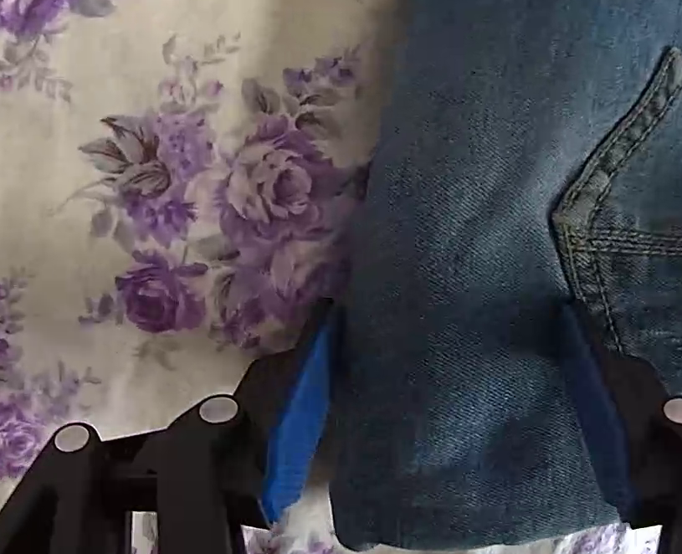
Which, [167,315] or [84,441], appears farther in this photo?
[167,315]

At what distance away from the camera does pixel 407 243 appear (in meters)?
0.10

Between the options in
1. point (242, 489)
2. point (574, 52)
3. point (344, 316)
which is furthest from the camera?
point (344, 316)

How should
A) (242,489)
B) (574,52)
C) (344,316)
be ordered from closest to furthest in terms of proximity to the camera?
(242,489) → (574,52) → (344,316)

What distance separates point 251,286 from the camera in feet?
0.39

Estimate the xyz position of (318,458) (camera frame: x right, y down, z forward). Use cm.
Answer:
(-0.7, 4.7, 12.8)

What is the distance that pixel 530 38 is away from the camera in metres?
0.10

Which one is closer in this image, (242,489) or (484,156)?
(242,489)

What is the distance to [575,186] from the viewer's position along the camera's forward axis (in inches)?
4.03

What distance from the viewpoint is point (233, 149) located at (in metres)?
0.11

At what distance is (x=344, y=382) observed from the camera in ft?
0.39

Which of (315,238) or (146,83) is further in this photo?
(315,238)

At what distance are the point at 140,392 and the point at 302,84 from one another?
0.270 feet

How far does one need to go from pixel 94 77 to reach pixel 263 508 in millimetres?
90

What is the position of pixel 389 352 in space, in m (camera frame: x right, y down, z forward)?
(0.010, 0.016, 0.110)

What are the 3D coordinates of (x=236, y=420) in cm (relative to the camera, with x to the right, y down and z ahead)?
(-1.8, 2.4, 8.3)

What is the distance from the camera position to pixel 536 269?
0.345 feet

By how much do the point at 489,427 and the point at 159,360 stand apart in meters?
0.08

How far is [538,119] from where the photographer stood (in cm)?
9.8

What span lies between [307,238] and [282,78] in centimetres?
3.8

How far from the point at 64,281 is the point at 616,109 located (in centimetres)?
12.9

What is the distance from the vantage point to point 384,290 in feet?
0.36

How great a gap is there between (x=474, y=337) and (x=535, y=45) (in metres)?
0.06
